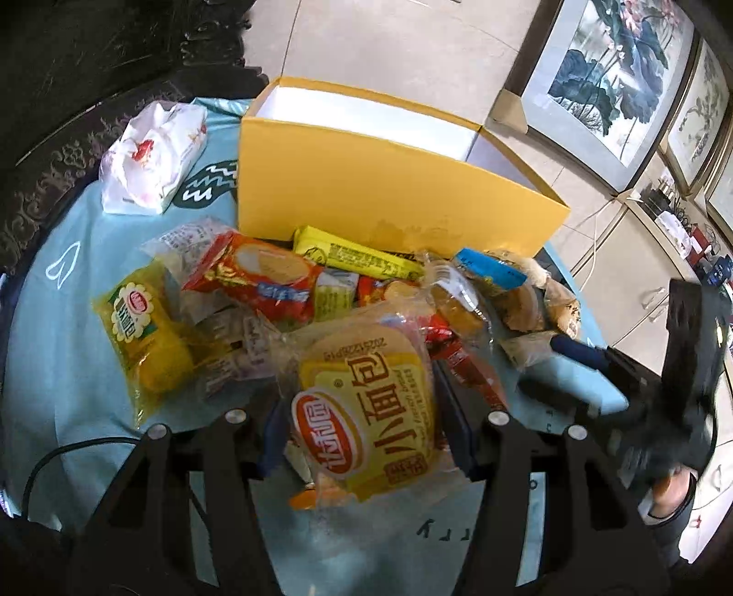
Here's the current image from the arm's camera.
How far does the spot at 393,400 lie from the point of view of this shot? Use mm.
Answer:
85 mm from the camera.
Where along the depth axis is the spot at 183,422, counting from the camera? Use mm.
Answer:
The camera is 132 mm from the spot at 183,422.
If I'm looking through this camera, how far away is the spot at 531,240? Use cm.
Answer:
I'd say 27.3 cm.
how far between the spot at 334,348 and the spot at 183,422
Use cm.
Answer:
About 12.5 cm apart.
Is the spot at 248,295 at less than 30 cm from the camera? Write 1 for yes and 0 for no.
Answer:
1
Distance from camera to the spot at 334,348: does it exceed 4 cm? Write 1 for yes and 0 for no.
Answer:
1
